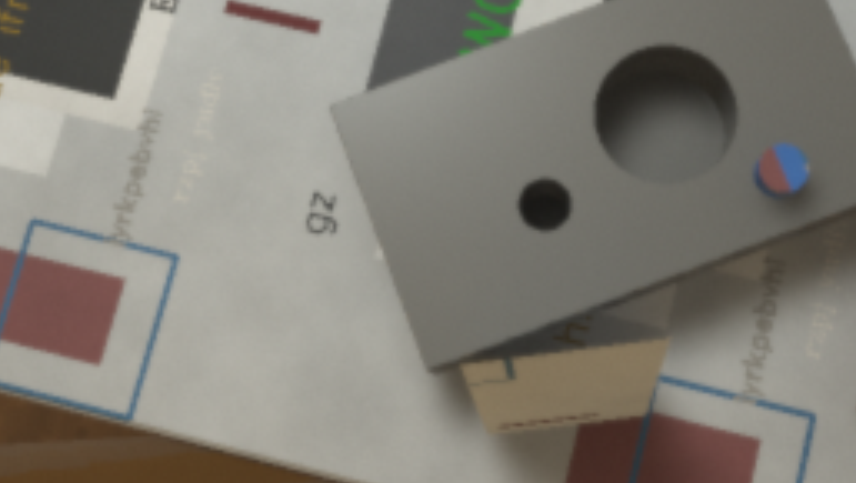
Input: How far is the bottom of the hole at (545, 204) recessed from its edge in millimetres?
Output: 27 mm
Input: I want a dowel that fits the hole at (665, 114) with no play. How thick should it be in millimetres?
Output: 43 mm
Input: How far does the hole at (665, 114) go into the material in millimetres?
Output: 28 mm
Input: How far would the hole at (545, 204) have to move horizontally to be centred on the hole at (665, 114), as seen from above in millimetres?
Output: 45 mm
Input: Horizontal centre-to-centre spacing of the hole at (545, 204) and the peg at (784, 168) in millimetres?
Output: 69 mm
